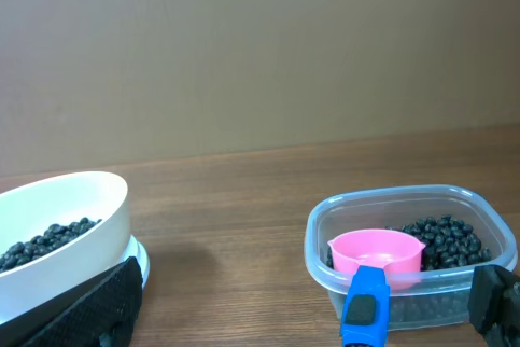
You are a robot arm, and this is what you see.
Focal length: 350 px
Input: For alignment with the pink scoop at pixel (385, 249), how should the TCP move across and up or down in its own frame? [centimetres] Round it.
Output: 6 right; 14 down
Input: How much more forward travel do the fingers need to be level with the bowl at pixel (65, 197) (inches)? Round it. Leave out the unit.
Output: 10
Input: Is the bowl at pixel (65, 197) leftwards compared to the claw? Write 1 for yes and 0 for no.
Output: 1
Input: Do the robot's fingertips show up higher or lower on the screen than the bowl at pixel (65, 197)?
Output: lower
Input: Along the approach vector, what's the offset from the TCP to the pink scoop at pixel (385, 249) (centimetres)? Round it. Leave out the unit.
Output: 18
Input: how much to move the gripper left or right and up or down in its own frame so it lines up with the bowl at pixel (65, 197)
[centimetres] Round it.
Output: 28 left; 13 down
